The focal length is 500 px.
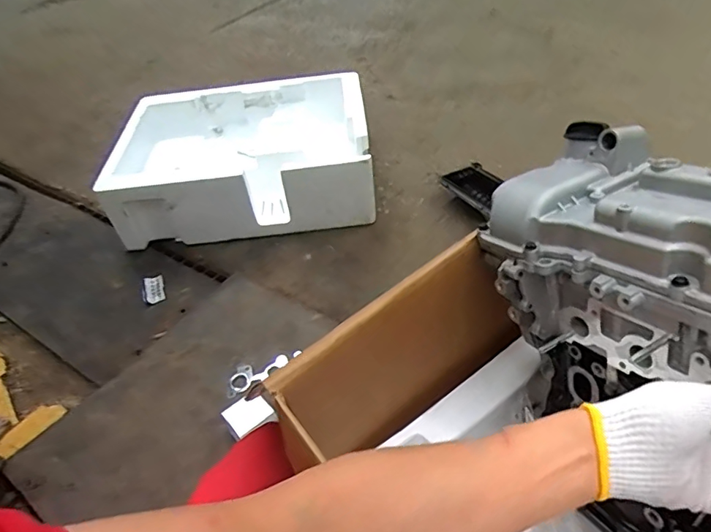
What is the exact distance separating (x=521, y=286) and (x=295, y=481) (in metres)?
0.352

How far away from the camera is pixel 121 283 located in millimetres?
1330

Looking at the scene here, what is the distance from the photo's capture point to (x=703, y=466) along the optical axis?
0.390 metres

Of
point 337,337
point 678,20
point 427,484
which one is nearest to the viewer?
point 427,484

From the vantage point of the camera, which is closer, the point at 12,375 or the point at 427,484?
the point at 427,484

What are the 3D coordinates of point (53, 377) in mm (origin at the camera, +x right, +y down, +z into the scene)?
(-692, 255, 1137)

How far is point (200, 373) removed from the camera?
1.112 m

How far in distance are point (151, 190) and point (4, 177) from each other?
32.81 inches

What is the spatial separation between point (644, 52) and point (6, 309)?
2155 mm

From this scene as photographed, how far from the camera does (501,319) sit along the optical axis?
29.16 inches

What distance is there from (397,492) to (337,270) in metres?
1.003

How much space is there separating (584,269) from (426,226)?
3.018 ft

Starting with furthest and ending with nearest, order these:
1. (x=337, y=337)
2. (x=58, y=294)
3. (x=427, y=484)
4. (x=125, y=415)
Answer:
(x=58, y=294) > (x=125, y=415) > (x=337, y=337) > (x=427, y=484)

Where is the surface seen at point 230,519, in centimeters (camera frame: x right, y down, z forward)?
(-7.7, 15.6, 30.6)

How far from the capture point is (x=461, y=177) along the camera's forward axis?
1.441 metres

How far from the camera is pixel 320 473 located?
0.353m

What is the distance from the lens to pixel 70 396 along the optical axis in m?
1.108

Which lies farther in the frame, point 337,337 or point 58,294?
point 58,294

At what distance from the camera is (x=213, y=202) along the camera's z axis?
4.275ft

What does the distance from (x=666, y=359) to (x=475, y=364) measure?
29.2 cm

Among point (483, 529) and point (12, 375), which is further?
point (12, 375)

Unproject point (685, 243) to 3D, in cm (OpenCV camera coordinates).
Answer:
(28.6, -1.9, 43.1)

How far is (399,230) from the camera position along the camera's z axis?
4.678 feet
